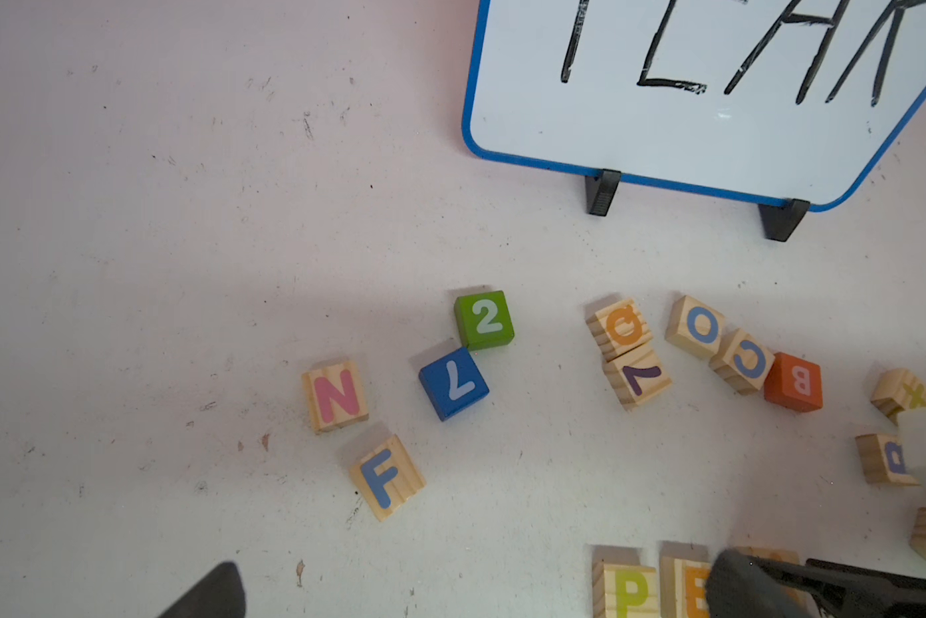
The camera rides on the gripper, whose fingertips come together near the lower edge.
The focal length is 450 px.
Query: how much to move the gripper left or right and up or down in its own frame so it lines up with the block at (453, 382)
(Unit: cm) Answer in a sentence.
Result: The sideways and vertical offset from the gripper's axis to the block at (453, 382) is 0.2 cm to the left and 4.6 cm down.
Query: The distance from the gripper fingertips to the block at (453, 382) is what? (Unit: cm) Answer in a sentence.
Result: Measured at the fingertips, my distance to the block at (453, 382) is 15.6 cm.
